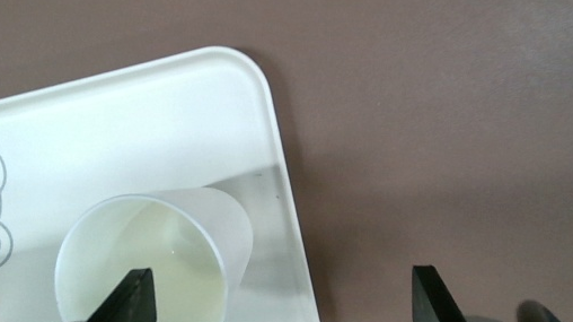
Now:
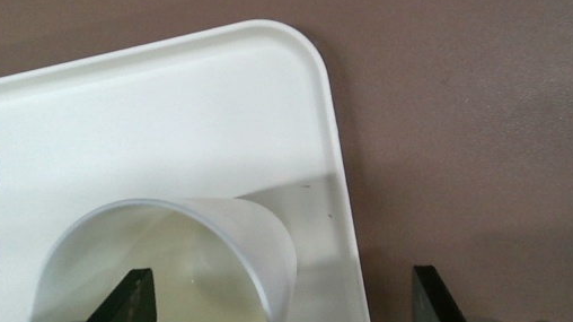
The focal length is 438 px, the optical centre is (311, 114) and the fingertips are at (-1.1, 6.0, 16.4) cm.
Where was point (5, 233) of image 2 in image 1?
[16, 224]
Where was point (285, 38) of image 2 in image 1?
[235, 60]
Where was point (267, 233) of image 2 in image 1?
[228, 214]
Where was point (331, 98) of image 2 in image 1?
[273, 107]
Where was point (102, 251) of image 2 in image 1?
[100, 235]
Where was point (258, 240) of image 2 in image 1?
[220, 221]
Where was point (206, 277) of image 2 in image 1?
[183, 247]
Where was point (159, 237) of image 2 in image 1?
[144, 219]
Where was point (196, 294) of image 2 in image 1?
[176, 262]
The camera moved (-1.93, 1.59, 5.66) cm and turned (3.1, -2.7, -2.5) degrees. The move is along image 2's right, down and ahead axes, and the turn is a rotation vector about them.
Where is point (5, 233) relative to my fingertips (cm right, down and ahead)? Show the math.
Same point in image 1: (16, 224)
Lens distortion: small
Corrected for the turn = (16, 224) rotated by (-3.1, 2.7, 2.5) degrees = (36, 233)
Disparity in x = 36 - 5 = 31 px
Pixels from centre = 36 - 311 = -275 px
Depth = (focal length × move right - pixels from centre × move ahead) / disparity = (438 × (-1.93) - (-275) × 5.66) / 31 = (-845.34 - (-1556.5)) / 31 = 711.16 / 31 = 22.9 cm
Right of the camera ≈ -16.3 cm
Down from the camera ≈ 6.2 cm
From the fingertips = (right, down, depth) - fingertips = (-16.3, 6.2, 22.9) - (-1.1, 6.0, 16.4) = (-15.2, 0.2, 6.5) cm
Between the fingers? no
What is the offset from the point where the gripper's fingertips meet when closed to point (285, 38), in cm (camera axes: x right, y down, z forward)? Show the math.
Same point in image 1: (235, 60)
Lens distortion: small
Corrected for the turn = (235, 60) rotated by (-3.1, 2.7, 2.5) degrees = (258, 81)
Disparity in y = 81 - 38 = 43 px
Pixels from centre = 81 - 114 = -33 px
Depth = (focal length × move down - pixels from centre × move ahead) / disparity = (438 × 1.59 - (-33) × 5.66) / 43 = (696.42 - (-186.78)) / 43 = 883.2 / 43 = 20.5 cm
Right of the camera = (x - centre x) × depth / focal length = (285 - 311) × 20.5 / 438 = -1.2 cm
Down from the camera = (y - centre y) × depth / focal length = (38 - 114) × 20.5 / 438 = -3.6 cm
From the fingertips = (right, down, depth) - fingertips = (-1.2, -3.6, 20.5) - (-1.1, 6.0, 16.4) = (-0.1, -9.6, 4.1) cm
Between the fingers? no
